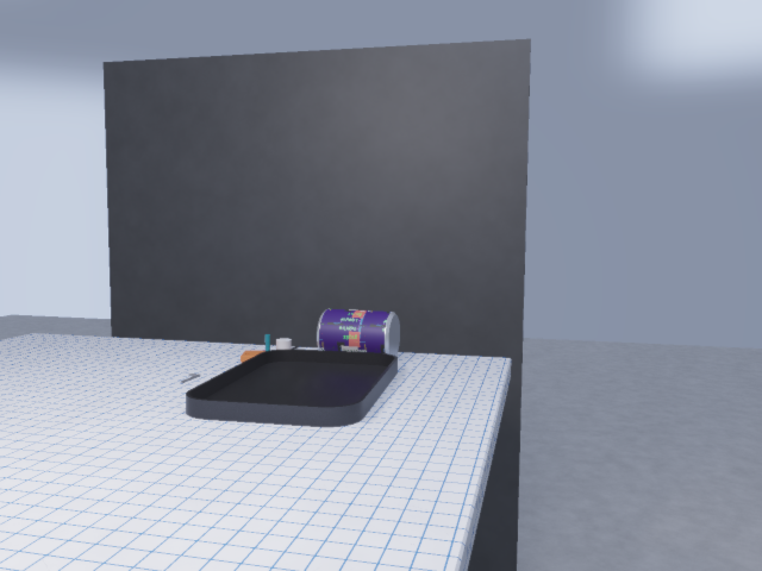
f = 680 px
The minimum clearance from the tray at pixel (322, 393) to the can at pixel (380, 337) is 0.8 cm.
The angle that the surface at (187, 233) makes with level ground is 90°.
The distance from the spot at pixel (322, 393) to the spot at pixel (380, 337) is 18.6 cm.
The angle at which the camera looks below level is 5°.
